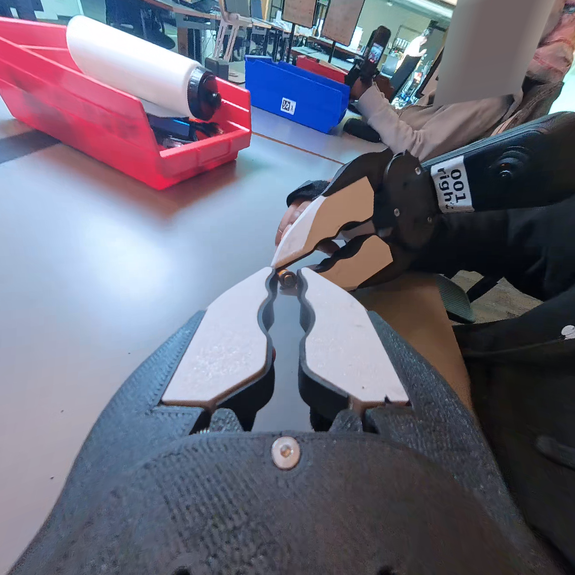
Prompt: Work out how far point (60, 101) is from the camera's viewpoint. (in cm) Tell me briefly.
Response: Around 29.0 cm.

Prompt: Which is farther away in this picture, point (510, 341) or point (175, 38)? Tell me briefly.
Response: Looks like point (175, 38).

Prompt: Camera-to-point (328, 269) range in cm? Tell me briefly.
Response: It's about 15.7 cm away.

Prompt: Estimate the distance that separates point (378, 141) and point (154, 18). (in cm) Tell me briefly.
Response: It comes to 327.6 cm.

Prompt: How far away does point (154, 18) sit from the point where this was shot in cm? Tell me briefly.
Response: Around 247.6 cm.

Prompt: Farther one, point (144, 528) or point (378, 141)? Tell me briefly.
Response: Point (378, 141), I'd say.

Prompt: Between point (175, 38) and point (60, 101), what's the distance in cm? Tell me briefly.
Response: Roughly 448.7 cm in a straight line.

